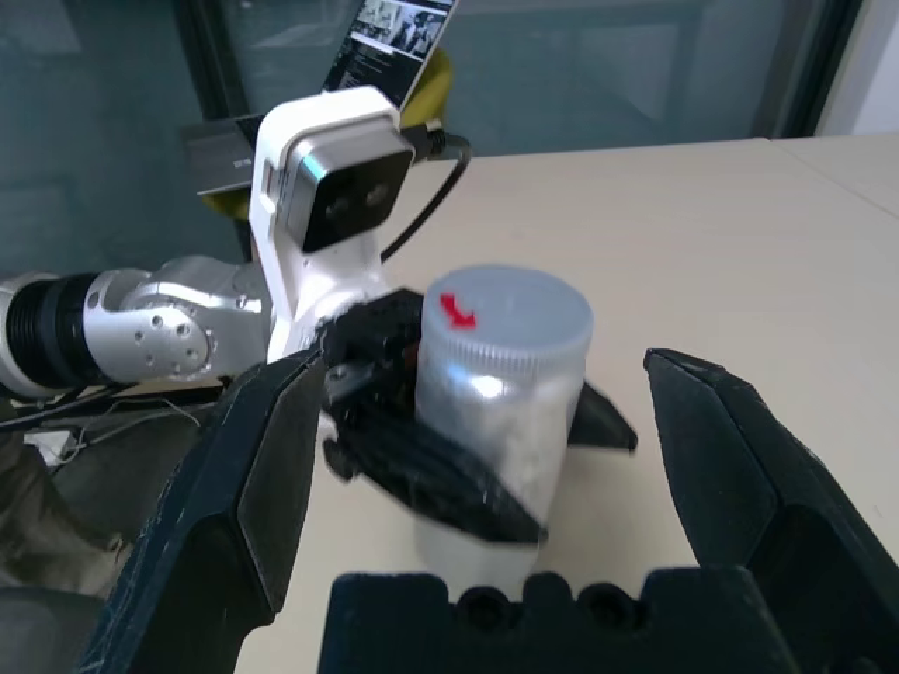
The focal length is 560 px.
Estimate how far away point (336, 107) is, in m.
0.188
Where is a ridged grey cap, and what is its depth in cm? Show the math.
Location: (507, 322)
Opposite edges: (422, 312), (591, 330)
Apparent size = sqrt((591 - 422)^2 + (330 - 312)^2) = 170 px
Actual size ≈ 5.3 cm
Distance from the camera = focal length * actual size / apparent size = 560 * 5.3 / 170 = 17.5 cm
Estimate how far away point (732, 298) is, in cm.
45.7
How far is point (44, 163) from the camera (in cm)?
110.5
